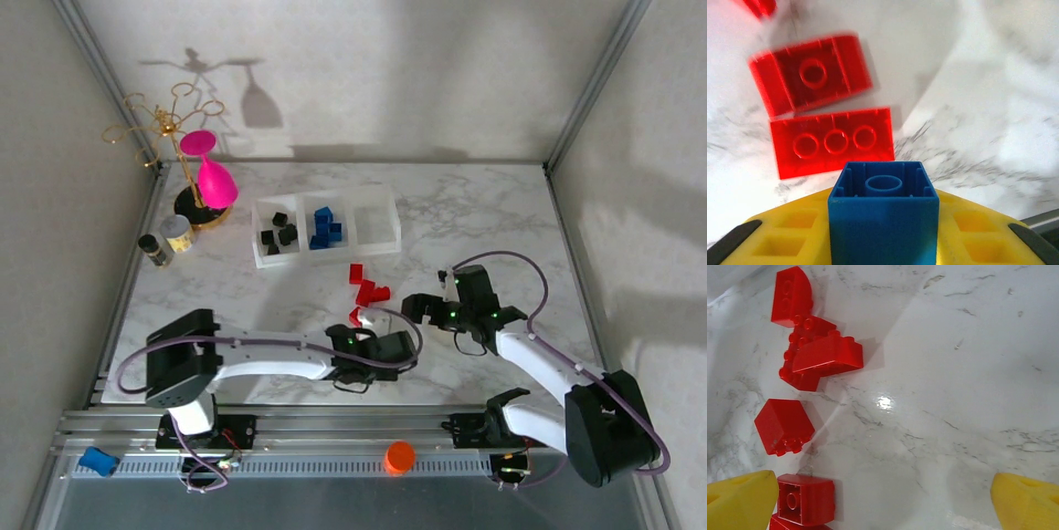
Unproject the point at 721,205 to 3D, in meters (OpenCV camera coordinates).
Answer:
(-0.096, 0.044, 0.127)

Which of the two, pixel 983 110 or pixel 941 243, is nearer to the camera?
pixel 941 243

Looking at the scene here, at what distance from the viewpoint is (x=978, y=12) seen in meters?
0.15

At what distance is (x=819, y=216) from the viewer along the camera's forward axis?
6.8 centimetres

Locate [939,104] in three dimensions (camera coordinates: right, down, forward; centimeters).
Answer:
(4.1, -1.9, 15.3)

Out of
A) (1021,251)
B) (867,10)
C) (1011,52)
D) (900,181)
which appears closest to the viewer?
(1021,251)

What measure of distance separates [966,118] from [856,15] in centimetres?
10.4

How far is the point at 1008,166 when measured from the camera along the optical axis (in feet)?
0.57

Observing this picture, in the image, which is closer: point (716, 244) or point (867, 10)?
point (716, 244)

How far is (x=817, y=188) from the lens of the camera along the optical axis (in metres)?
0.14

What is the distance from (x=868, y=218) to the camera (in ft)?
0.22

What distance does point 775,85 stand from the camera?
4.24 inches

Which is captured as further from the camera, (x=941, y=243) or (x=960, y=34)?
(x=960, y=34)

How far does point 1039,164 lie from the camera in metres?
0.18

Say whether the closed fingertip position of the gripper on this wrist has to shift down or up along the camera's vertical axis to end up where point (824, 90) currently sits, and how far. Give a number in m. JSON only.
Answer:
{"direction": "up", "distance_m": 0.052}

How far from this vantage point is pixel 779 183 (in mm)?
133

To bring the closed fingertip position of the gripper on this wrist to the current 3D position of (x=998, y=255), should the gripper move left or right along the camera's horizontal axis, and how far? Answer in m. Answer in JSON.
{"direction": "right", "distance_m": 0.031}

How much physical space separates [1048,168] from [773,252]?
21.5 centimetres

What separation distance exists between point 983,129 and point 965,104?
2.6 cm

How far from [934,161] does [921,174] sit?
0.08 m

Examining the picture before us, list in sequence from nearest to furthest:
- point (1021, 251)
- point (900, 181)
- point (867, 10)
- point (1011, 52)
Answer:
point (1021, 251) → point (900, 181) → point (867, 10) → point (1011, 52)

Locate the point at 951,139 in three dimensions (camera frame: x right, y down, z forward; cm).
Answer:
(5.1, 0.6, 15.9)

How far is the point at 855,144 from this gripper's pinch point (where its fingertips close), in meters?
0.04

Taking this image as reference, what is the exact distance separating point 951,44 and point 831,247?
14.3 cm

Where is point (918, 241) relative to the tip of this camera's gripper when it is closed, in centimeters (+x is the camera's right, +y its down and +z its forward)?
(1.0, 0.5, -2.7)

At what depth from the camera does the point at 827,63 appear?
0.11m

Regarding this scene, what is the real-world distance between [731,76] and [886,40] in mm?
94
